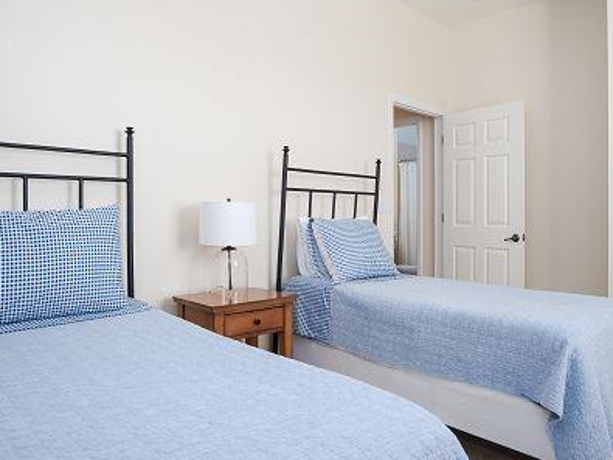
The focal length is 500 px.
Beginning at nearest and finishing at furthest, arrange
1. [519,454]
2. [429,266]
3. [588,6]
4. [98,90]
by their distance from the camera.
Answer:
1. [519,454]
2. [98,90]
3. [588,6]
4. [429,266]

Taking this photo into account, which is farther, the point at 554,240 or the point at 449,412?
the point at 554,240

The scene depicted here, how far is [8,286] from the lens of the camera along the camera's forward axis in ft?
5.71

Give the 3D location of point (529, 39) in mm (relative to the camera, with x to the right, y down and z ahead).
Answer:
(1850, -1573, 3904)

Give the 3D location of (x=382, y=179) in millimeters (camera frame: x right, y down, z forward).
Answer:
(611, -407, 3912)

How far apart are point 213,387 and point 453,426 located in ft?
4.59

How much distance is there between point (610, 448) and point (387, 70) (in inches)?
119

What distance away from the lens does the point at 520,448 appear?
77.0 inches

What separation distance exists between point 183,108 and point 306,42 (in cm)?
110

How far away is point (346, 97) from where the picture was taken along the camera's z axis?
3.61 meters

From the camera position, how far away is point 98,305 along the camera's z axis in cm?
193

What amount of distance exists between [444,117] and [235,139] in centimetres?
231

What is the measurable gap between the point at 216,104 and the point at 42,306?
4.81ft

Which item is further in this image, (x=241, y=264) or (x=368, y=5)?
(x=368, y=5)

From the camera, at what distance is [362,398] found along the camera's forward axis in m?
1.13

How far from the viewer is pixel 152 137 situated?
2.56m

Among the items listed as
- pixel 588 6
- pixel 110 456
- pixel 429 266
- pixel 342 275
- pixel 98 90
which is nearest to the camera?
pixel 110 456

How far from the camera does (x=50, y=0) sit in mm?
2196

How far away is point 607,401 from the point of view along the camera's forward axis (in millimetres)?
1865

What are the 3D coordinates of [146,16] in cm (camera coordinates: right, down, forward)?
(-81, -109, 250)

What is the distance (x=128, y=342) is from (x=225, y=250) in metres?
1.31

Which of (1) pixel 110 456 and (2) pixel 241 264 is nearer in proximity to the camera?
(1) pixel 110 456

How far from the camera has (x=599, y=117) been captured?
11.6 ft
